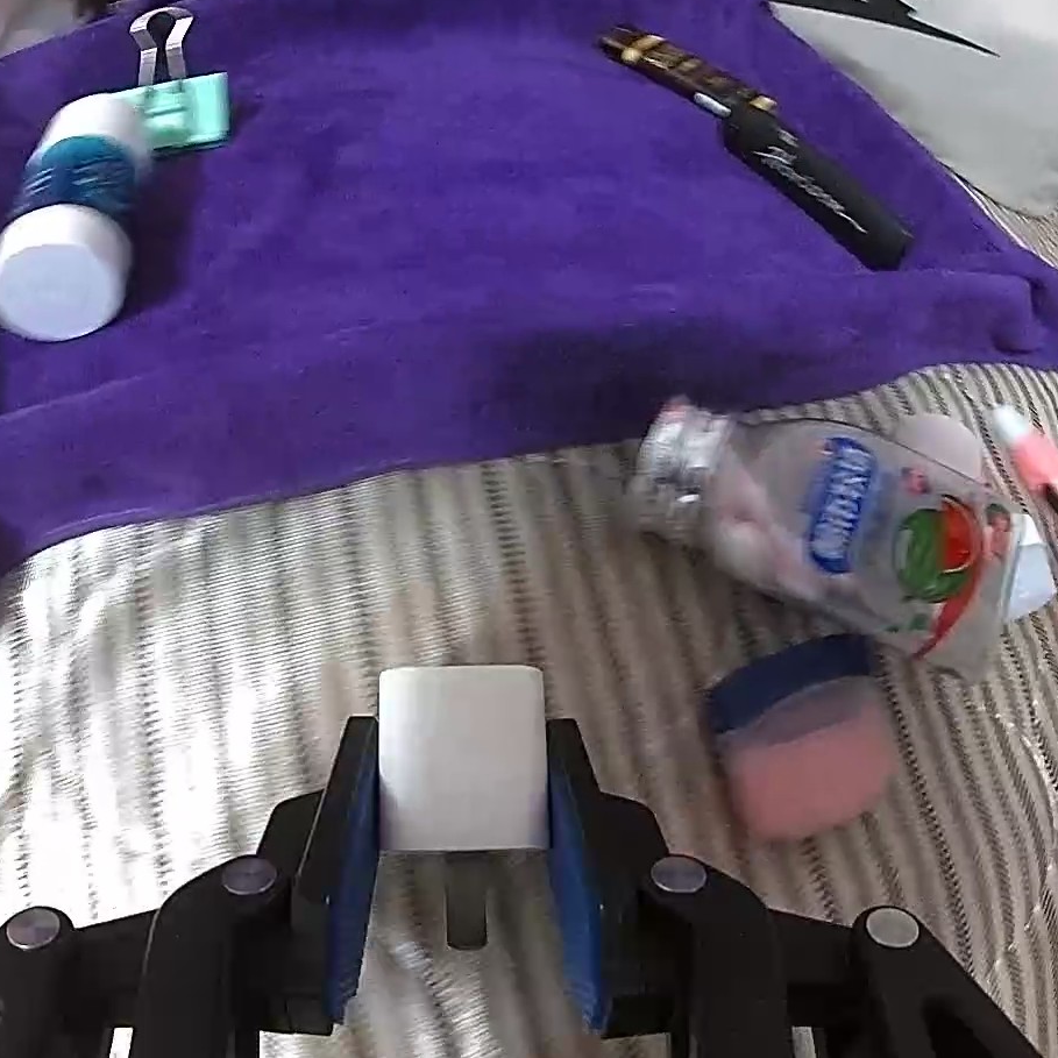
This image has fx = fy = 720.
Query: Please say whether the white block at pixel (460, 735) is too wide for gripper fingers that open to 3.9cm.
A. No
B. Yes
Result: A
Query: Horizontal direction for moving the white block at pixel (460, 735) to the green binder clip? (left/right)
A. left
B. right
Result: A
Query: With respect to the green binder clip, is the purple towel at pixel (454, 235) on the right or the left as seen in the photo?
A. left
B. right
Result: B
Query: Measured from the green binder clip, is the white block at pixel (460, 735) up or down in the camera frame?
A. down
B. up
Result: A
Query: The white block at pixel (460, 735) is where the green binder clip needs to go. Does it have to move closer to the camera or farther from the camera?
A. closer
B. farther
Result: A
